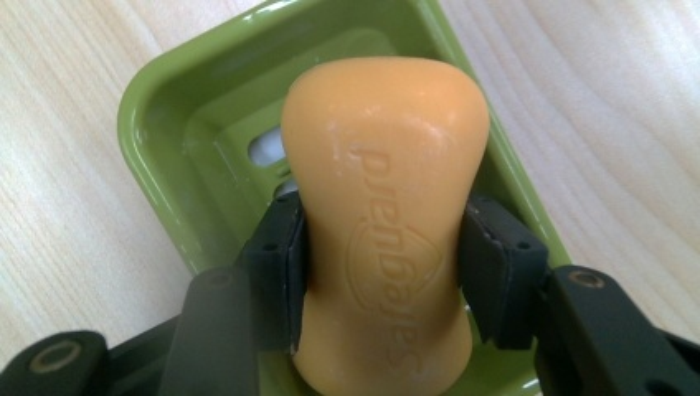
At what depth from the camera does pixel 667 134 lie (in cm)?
14.0

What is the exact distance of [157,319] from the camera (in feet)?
0.416

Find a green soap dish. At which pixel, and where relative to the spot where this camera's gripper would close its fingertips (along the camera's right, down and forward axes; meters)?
(177, 116), offset (-0.058, -0.030, -0.010)

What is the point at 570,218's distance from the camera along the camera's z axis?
138 mm

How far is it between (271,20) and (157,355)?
3.26 inches

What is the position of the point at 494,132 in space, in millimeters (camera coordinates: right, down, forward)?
(39, -18, 97)

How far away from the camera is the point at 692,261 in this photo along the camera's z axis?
141 mm

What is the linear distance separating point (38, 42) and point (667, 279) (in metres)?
0.249

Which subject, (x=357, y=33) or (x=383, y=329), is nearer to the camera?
(x=383, y=329)

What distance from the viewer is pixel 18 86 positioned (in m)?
0.123

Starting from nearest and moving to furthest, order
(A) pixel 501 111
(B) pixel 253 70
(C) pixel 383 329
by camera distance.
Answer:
(C) pixel 383 329
(B) pixel 253 70
(A) pixel 501 111

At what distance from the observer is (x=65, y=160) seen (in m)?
0.124

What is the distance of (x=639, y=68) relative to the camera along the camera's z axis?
13.8 centimetres

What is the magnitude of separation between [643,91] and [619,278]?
0.073 meters

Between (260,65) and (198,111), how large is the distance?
0.076 ft

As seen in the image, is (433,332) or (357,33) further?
(357,33)

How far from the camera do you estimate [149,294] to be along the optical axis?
12.6 centimetres

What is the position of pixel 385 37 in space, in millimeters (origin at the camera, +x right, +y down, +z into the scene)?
(11, -51, 113)
